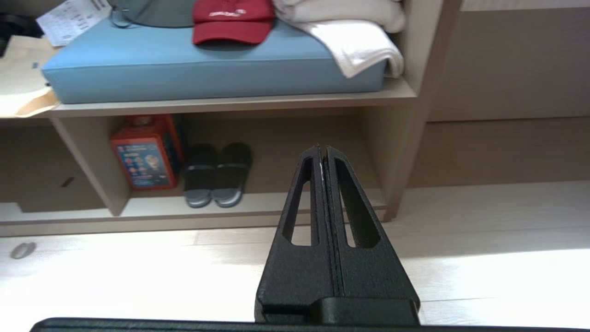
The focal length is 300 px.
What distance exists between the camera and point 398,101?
0.660 meters

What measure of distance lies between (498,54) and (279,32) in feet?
3.048

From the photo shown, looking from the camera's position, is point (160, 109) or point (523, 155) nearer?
point (160, 109)

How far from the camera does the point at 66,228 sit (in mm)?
881

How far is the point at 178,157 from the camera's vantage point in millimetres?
973

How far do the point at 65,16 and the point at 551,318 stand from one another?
156.8cm

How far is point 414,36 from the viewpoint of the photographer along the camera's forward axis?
0.653 meters

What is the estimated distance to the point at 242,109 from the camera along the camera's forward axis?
0.649 m

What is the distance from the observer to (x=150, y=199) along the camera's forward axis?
907 millimetres

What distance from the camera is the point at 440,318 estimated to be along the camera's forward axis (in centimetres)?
71.1

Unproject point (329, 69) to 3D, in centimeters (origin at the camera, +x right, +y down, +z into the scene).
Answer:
(6.8, -20.6, 62.8)

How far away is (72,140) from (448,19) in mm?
831

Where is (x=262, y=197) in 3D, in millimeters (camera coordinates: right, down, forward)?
(-105, 90, 916)

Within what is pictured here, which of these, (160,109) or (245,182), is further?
(245,182)

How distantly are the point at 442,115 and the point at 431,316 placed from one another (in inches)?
33.91

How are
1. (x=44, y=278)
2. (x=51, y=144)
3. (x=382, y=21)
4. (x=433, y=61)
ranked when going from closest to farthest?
1. (x=433, y=61)
2. (x=382, y=21)
3. (x=44, y=278)
4. (x=51, y=144)

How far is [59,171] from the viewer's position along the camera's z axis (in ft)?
3.290

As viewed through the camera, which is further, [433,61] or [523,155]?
[523,155]

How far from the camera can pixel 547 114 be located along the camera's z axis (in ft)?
4.278

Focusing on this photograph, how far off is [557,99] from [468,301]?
1.054 meters

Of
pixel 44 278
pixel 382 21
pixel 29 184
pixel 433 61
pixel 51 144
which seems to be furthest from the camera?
pixel 51 144

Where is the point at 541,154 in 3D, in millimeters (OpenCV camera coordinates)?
(932, -48, 1133)

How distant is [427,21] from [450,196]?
0.617m
